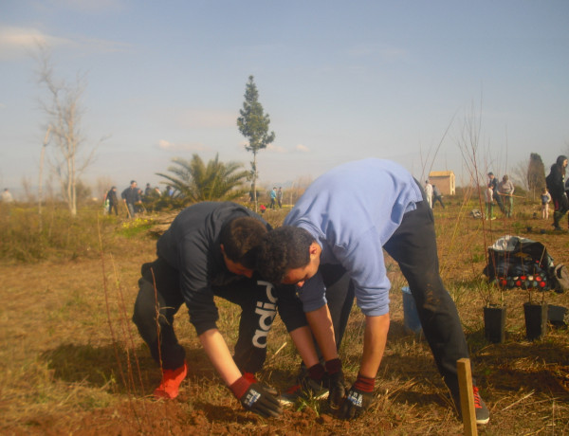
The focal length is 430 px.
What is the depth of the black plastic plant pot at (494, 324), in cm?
312.1
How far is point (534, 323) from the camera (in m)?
3.090
